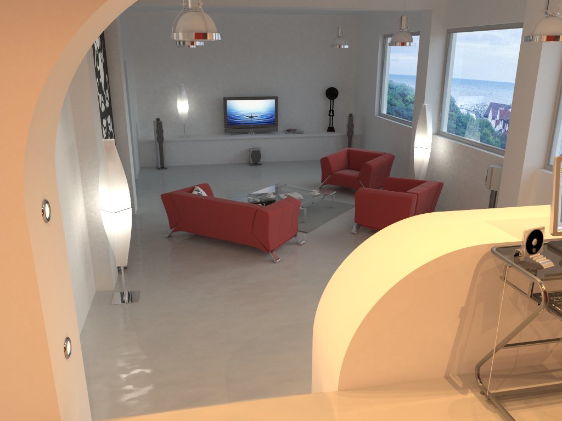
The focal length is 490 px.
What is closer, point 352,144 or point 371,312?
point 371,312

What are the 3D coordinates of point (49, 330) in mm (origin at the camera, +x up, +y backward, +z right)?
(-517, -2098, -1000)

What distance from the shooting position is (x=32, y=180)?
6.45 feet

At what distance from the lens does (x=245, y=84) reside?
12127mm

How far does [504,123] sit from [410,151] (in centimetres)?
240

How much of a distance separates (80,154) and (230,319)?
2338 mm

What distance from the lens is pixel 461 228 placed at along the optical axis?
2551mm

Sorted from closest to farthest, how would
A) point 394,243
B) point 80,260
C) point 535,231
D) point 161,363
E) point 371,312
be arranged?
point 535,231 < point 371,312 < point 394,243 < point 161,363 < point 80,260

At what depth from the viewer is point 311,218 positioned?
26.3ft

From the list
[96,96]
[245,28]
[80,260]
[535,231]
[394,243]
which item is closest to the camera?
[535,231]

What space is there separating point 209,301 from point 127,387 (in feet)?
4.99

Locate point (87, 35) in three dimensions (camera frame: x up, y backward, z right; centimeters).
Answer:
(70, -196, -78)

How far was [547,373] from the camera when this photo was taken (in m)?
2.58

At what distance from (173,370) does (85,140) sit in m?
2.54

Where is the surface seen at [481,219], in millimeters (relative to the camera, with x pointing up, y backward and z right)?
(-50, -2684, 1103)

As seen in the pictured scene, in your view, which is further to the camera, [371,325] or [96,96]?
[96,96]

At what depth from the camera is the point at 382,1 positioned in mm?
7951

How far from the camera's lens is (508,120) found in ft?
22.7

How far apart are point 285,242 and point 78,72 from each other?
11.0 ft

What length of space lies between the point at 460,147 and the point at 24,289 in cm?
727

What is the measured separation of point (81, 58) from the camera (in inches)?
85.6

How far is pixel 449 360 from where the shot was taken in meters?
2.52

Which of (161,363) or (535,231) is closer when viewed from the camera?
(535,231)
